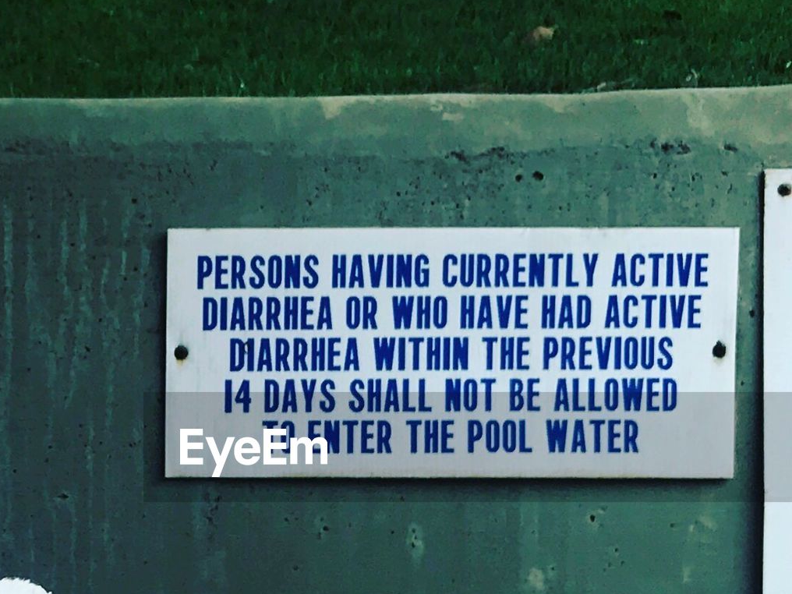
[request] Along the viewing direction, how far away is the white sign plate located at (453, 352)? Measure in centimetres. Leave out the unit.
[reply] 128.3
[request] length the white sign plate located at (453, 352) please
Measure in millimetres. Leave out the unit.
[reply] 445
